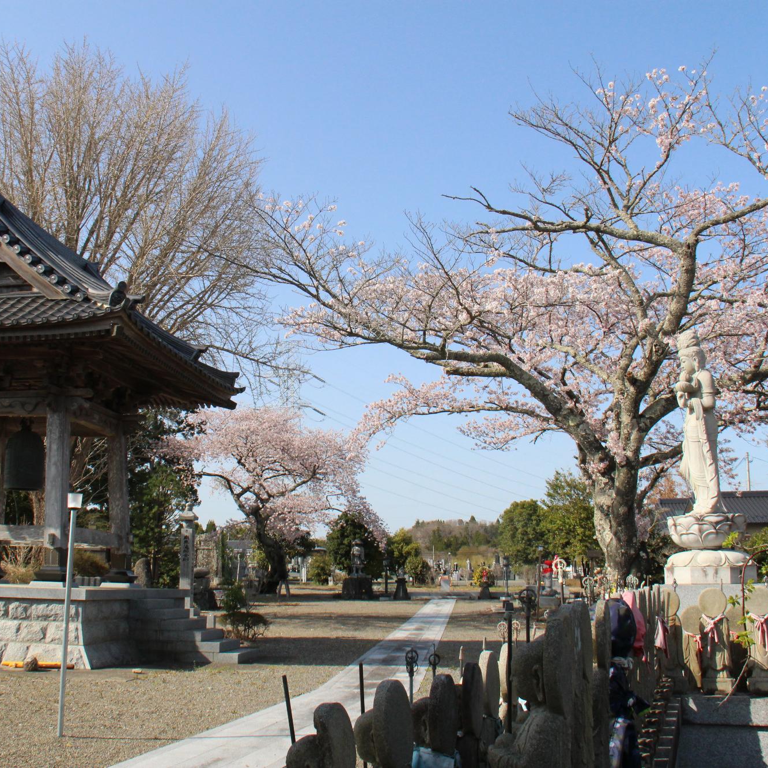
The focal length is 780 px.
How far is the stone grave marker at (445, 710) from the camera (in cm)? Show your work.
Edges: (443, 673), (443, 753)
Real span across the line of sight: about 31.1 cm
Span in pixels = 753 - 673 = 80 px
Distance = focal length * real span / span in pixels = 780 * 31.1 / 80 = 303.2 cm
